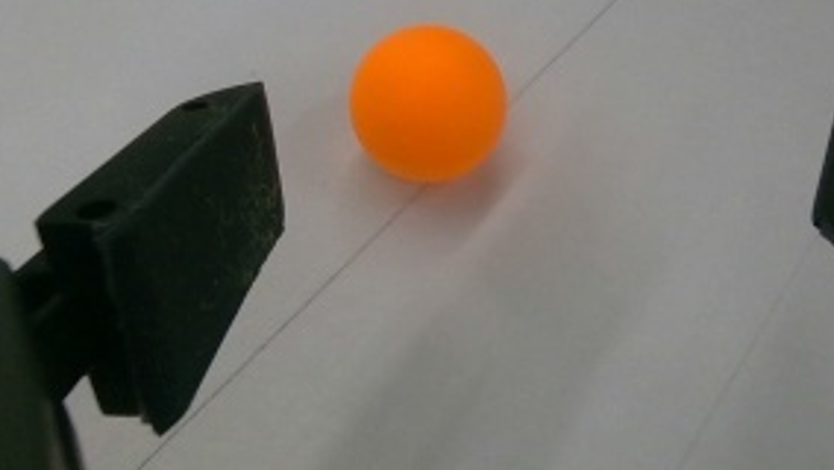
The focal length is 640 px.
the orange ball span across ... 4 centimeters
